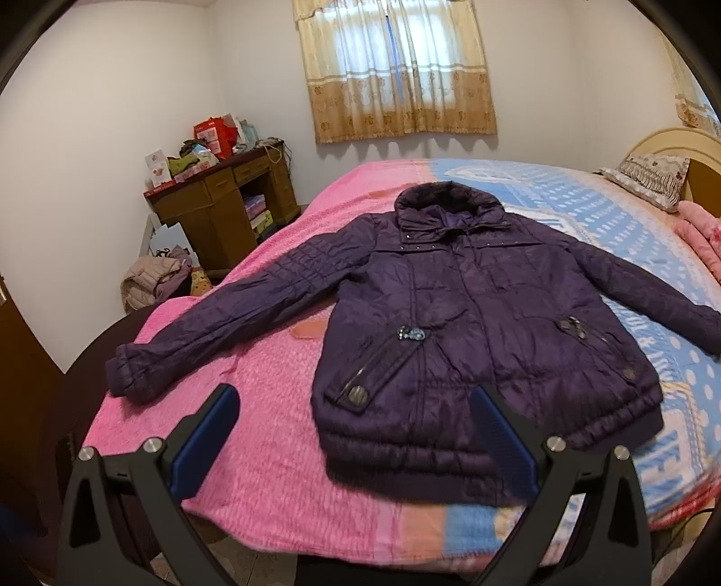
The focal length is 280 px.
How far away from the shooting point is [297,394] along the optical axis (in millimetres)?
290

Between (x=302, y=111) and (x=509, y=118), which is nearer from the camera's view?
(x=509, y=118)

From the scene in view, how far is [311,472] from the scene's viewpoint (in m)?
0.23

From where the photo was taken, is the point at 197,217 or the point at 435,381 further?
the point at 197,217

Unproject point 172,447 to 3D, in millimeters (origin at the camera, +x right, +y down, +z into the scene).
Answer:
(-56, 45, 65)

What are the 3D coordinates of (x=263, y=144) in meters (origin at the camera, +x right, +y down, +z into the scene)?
(-0.693, -1.267, 1.833)

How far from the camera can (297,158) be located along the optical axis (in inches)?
83.49

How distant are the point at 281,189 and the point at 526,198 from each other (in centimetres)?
188.0

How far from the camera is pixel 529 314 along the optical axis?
0.27m

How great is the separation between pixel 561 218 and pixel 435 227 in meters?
0.38

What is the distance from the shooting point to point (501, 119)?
1525 millimetres

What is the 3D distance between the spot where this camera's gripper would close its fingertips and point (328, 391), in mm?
107

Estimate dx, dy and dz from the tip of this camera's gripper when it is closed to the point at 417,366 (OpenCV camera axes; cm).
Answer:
(6.0, 2.1, 11.3)

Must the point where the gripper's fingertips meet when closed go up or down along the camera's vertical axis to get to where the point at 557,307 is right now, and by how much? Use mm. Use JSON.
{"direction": "up", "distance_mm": 32}

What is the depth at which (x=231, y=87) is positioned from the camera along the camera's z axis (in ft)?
5.66

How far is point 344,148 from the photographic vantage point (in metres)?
2.00

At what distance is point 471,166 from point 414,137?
1048 mm

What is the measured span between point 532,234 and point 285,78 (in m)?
2.30

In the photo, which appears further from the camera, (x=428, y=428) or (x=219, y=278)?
(x=219, y=278)

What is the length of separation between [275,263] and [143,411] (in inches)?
12.53

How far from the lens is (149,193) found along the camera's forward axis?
129.9 cm

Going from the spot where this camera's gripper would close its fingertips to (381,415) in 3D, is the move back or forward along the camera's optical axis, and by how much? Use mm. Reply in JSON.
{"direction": "forward", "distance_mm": 80}

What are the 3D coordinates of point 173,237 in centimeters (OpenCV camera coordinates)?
(-111.5, -42.6, 143.3)

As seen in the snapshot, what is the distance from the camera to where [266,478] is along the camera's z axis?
0.23 metres

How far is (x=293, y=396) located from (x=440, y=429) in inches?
6.37

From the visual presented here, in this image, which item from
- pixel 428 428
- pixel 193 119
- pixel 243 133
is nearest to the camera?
pixel 428 428

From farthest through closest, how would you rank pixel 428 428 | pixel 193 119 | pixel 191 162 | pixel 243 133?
pixel 243 133 > pixel 193 119 > pixel 191 162 > pixel 428 428
